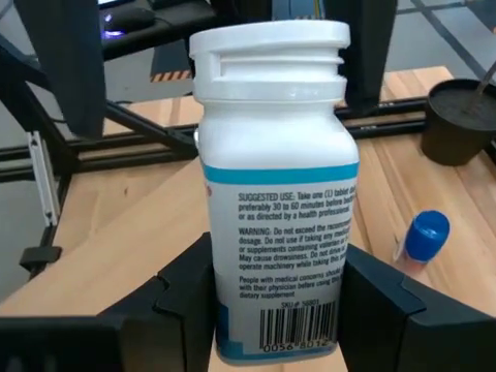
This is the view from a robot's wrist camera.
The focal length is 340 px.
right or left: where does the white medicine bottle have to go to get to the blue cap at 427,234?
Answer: right
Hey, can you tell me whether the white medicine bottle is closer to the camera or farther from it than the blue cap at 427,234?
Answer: closer
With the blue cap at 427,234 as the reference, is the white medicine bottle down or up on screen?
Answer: up
